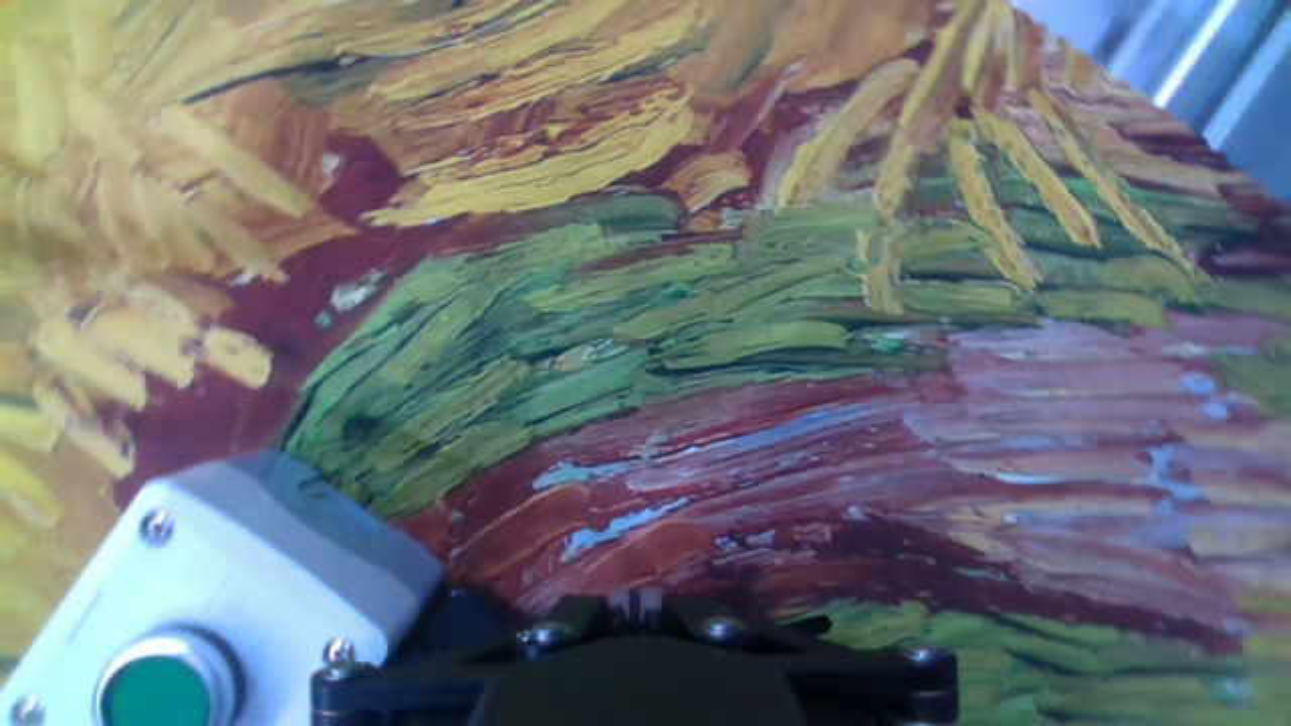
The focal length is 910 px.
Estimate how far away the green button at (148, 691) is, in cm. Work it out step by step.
Physical span ≈ 2.2 cm
Edge pixels: (105, 691), (206, 691)
Apparent span = 206 - 105 = 101 px
Depth = focal length × physical span / apparent span = 910 × 2.2 / 101 = 19.8 cm
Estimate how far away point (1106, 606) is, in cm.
29.3
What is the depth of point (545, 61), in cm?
28.5
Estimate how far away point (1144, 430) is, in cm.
29.3
